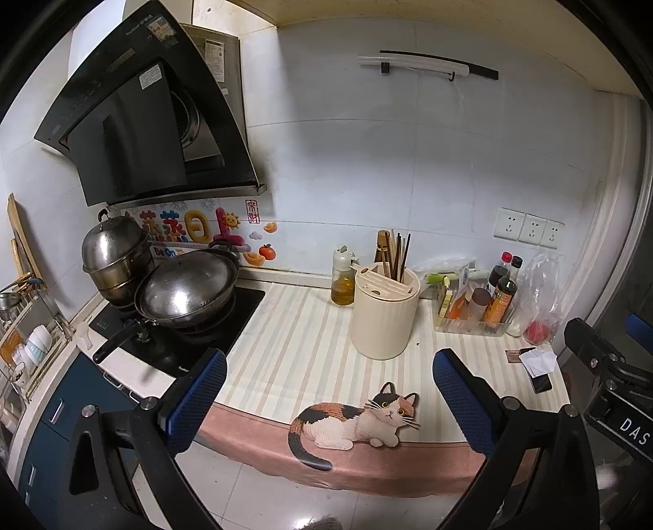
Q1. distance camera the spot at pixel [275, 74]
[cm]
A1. 46.2 cm

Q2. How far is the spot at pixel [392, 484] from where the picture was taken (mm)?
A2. 365 mm

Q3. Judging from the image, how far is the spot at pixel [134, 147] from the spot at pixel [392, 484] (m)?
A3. 0.983 m

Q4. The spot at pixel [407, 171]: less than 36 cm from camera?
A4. Nope

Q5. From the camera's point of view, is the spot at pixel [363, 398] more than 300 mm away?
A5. Yep

